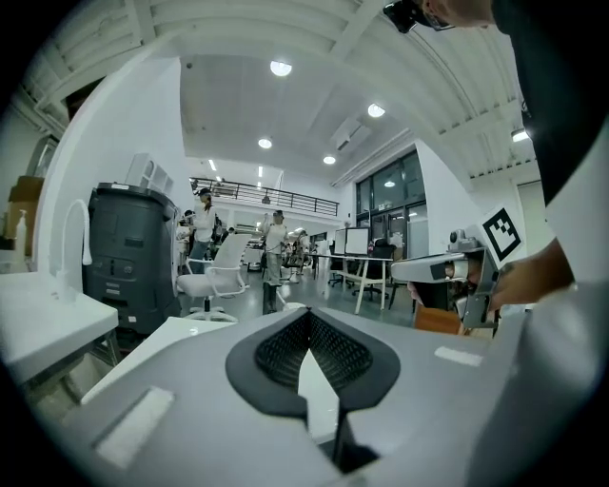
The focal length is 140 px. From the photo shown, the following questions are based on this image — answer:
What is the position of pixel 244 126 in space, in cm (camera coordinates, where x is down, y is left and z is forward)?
(-429.9, 233.6, 429.9)

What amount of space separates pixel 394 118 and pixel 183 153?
243.39 inches

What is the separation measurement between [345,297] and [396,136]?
5.024 meters

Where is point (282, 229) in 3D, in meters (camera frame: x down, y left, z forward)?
(-0.204, 0.429, 2.513)

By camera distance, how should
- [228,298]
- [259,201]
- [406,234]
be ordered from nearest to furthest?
1. [228,298]
2. [406,234]
3. [259,201]

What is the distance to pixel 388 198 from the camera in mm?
4856

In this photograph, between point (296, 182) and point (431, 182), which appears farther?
point (296, 182)

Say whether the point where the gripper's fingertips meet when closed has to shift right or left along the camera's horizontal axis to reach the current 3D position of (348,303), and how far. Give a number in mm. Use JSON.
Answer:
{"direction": "right", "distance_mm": 636}

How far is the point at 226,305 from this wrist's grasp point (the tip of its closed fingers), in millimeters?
1896

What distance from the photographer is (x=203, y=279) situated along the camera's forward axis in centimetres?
101.4

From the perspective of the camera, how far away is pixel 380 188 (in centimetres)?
524.8

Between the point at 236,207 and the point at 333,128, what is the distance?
4.796 meters

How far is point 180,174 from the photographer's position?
229.6cm

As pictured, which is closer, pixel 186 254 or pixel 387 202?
pixel 186 254

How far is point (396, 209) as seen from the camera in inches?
173.43

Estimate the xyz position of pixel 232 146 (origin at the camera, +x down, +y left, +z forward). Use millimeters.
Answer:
(-4050, 3125, 5047)

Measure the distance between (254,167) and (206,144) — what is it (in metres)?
2.423

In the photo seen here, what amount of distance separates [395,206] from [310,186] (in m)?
4.104

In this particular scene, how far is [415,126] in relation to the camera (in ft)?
3.882

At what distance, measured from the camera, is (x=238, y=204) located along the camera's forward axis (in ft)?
17.539

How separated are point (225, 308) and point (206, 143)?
6761 millimetres

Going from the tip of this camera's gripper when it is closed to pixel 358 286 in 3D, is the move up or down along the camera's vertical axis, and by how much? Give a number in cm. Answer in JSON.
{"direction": "down", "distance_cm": 103.6}

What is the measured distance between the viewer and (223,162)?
5684 mm

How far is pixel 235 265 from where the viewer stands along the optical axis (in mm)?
1122

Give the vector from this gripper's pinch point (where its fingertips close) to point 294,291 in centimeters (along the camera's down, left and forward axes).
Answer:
(89.1, 22.9, 248.2)

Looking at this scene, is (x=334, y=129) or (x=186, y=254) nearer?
(x=186, y=254)

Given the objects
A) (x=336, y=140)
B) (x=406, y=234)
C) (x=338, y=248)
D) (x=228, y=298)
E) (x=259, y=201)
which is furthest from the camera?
(x=259, y=201)
